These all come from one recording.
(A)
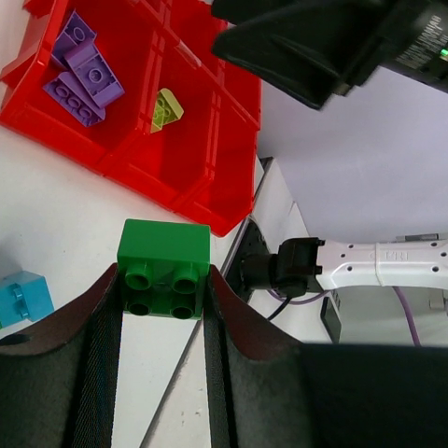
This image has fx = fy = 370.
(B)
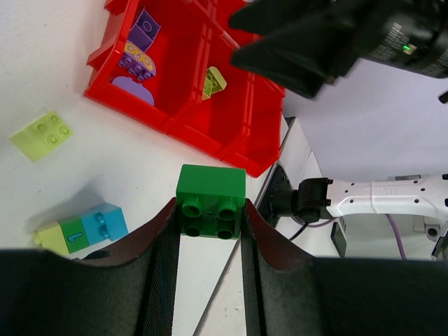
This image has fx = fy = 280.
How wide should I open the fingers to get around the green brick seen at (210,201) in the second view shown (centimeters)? 3.1
